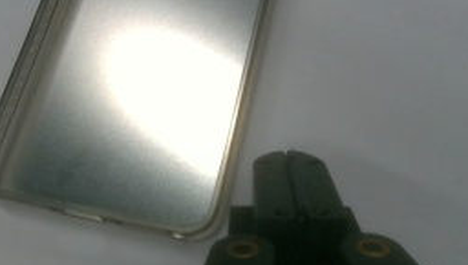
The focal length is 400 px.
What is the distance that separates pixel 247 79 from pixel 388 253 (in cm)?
7.9

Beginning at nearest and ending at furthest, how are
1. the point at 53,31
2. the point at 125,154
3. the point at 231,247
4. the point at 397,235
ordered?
the point at 231,247, the point at 397,235, the point at 125,154, the point at 53,31

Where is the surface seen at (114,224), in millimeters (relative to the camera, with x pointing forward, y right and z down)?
(122, -37, 28)

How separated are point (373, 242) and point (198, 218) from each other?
0.199 ft

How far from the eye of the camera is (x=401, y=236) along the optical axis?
0.108 m

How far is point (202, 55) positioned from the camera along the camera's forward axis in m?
0.138

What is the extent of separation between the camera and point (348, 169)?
0.118 m

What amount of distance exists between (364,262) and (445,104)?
0.076 meters

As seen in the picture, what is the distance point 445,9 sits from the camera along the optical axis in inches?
5.18

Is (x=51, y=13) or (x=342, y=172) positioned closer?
(x=342, y=172)

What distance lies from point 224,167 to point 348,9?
6.9 cm

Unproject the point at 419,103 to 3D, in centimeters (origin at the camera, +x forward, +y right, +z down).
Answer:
(12.2, 5.8, -0.9)

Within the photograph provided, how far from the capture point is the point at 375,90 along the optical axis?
0.125m

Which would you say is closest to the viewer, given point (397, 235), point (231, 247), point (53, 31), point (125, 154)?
point (231, 247)

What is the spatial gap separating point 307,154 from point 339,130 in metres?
0.013

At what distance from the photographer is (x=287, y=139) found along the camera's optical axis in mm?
124

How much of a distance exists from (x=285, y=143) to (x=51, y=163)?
0.077 metres

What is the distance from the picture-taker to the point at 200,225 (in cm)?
11.8

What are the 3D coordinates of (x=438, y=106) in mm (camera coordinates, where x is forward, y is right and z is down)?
(120, 63, -8)

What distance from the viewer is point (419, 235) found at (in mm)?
108

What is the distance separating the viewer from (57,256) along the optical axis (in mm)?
121

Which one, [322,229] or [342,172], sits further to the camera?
[342,172]

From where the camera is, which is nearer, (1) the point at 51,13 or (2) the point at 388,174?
(2) the point at 388,174
